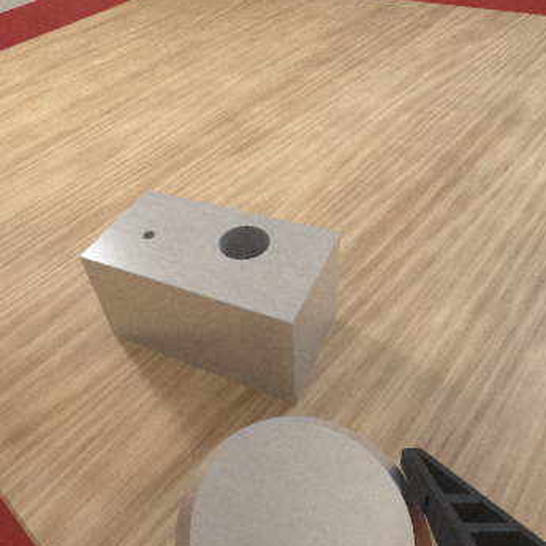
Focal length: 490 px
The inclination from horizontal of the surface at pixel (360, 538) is 0 degrees.
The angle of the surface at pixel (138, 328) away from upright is 0 degrees.
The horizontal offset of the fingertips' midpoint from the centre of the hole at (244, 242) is 149 mm.
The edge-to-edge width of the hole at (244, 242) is 28 mm.
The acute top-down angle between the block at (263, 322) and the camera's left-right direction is 24 degrees.
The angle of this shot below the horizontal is 45 degrees.
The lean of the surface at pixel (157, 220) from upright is 90 degrees.
